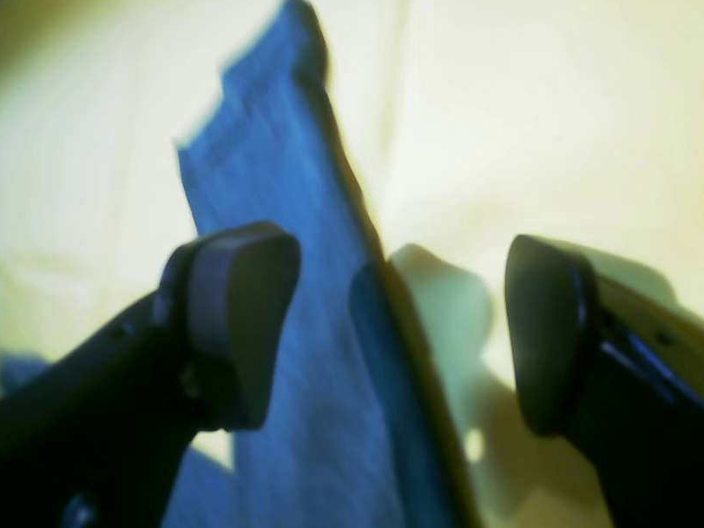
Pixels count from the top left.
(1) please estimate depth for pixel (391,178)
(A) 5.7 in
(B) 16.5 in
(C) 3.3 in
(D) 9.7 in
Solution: (A) 5.7 in
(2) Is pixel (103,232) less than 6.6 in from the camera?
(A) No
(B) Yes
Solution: (A) No
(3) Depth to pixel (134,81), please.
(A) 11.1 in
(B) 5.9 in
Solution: (A) 11.1 in
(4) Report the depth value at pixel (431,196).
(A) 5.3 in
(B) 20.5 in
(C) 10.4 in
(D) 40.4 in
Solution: (A) 5.3 in
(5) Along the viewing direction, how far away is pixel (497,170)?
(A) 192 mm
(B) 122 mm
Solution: (B) 122 mm
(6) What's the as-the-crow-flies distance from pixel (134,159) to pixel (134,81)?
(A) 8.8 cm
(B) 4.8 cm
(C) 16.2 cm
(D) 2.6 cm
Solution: (B) 4.8 cm
